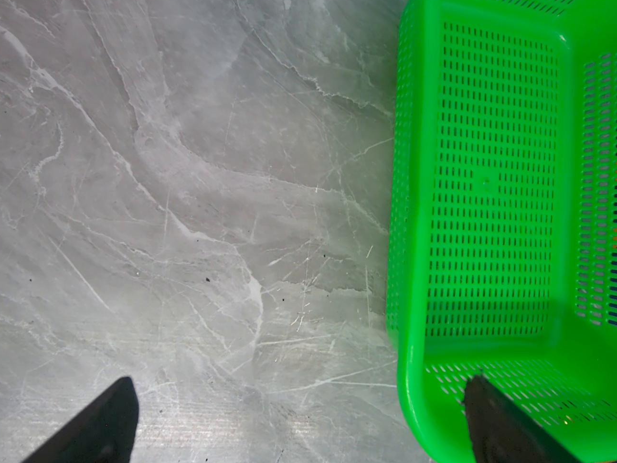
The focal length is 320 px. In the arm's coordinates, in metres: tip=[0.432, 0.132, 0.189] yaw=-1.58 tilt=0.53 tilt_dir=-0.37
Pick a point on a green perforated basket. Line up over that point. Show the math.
Green perforated basket: pixel (555, 253)
Going straight down, the gripper lands at: (257, 280)
Error right in the picture ~ 0.301 m
Error up in the picture ~ 0.014 m
Picture right, in the arm's axes = (cos(yaw), sin(yaw)) = (cos(-1.58), sin(-1.58)) = (-0.009, -1.000)
Picture up, in the arm's axes = (-sin(yaw), cos(yaw)) = (1.000, -0.009)
Move = error right * picture right + error up * picture up = 0.301 * (-0.009, -1.000) + 0.014 * (1.000, -0.009) = (0.011, -0.301) m
Target = tip + move = (0.432, 0.132) + (0.011, -0.301) = (0.443, -0.169) m
Length of the move = sqrt(0.011**2 + (-0.301)**2) = 0.301 m
Already lined up (within 0.02 m)? 0.301 >= 0.02, so no
